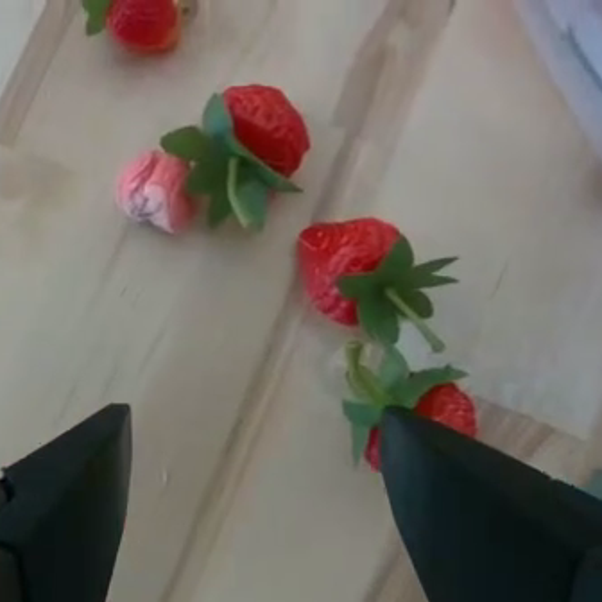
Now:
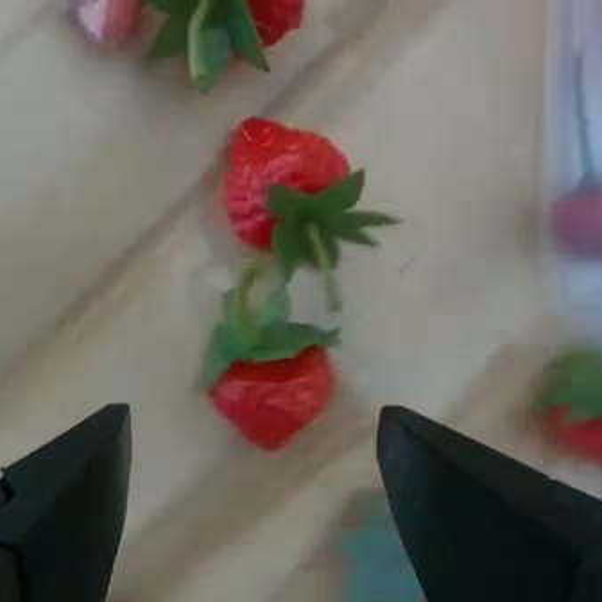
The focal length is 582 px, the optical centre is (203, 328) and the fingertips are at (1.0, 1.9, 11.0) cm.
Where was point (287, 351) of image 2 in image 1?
[412, 400]
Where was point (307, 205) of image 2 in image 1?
[374, 278]
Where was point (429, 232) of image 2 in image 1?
[509, 238]
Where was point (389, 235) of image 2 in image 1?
[458, 269]
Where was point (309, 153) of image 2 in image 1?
[358, 239]
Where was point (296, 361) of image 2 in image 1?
[425, 405]
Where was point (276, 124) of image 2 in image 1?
[326, 225]
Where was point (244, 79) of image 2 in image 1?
[286, 206]
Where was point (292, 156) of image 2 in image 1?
[346, 248]
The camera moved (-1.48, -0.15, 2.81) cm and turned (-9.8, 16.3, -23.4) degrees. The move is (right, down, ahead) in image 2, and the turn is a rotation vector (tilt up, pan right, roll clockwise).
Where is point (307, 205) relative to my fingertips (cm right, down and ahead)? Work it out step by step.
Same point in image 1: (374, 278)
Lens distortion: small
With the camera's turn undone = (374, 278) rotated by (9.8, -16.3, 23.4) degrees = (235, 220)
Shift in x = 235 - 307 = -72 px
Pixels from centre = 235 - 203 = 32 px
Depth = (focal length * move right - pixels from centre * move ahead) / shift = (582 * (-1.48) - 32 * 2.81) / (-72) = (-861.36 - 89.92) / (-72) = -951.28 / (-72) = 13.2 cm
Right of the camera = (x - centre x) * depth / focal length = (307 - 203) * 13.2 / 582 = 2.4 cm
Down from the camera = (y - centre y) * depth / focal length = (205 - 328) * 13.2 / 582 = -2.8 cm
Offset = (right, down, depth) - fingertips = (2.4, -2.8, 13.2) - (1.0, 1.9, 11.0) = (1.4, -4.7, 2.2) cm
Would closing now pinch that exact spot? no
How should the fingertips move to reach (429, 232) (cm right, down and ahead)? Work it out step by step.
Same point in image 1: (509, 238)
Lens distortion: small
With the camera's turn undone = (509, 238) rotated by (9.8, -16.3, 23.4) degrees = (357, 239)
Shift in x = 357 - 429 = -72 px
Pixels from centre = 357 - 203 = 154 px
Depth = (focal length * move right - pixels from centre * move ahead) / shift = (582 * (-1.48) - 154 * 2.81) / (-72) = (-861.36 - 432.74) / (-72) = -1294.1 / (-72) = 18.0 cm
Right of the camera = (x - centre x) * depth / focal length = (429 - 203) * 18.0 / 582 = 7.0 cm
Down from the camera = (y - centre y) * depth / focal length = (232 - 328) * 18.0 / 582 = -3.0 cm
Offset = (right, down, depth) - fingertips = (7.0, -3.0, 18.0) - (1.0, 1.9, 11.0) = (6.0, -4.9, 7.0) cm
Would closing now pinch that exact spot? no
